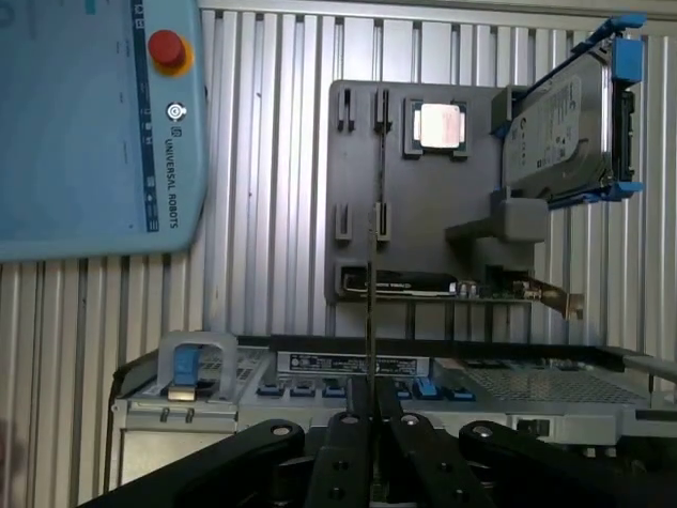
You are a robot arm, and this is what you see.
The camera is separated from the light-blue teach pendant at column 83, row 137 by 14.8 in.
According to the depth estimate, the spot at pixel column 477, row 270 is 16.2 in from the camera.
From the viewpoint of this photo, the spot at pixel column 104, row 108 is 14.8 in away.
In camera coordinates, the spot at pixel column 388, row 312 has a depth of 16.3 in.
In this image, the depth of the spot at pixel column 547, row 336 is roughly 16.6 in.
